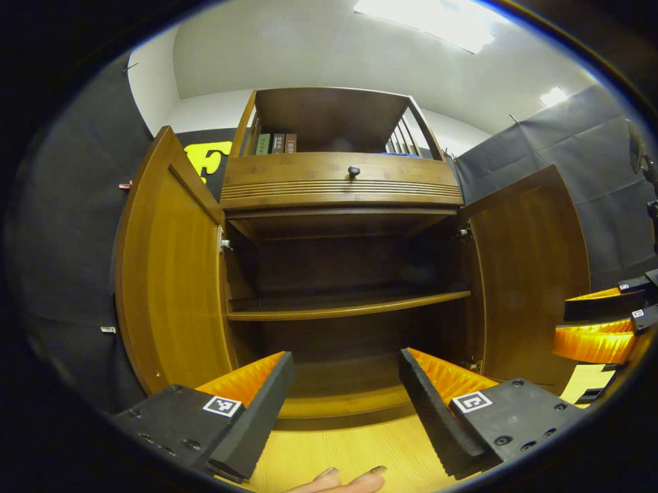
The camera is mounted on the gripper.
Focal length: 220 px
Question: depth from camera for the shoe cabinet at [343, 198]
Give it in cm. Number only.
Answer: 43.5

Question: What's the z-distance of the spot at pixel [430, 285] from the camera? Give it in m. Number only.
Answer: 0.629

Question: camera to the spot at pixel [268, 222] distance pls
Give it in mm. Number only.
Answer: 495

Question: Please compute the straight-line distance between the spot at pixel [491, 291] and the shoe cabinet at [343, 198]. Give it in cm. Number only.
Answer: 38.7

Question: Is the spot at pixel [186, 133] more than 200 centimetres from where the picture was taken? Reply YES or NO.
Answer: NO

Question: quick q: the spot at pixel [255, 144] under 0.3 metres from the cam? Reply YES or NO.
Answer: NO

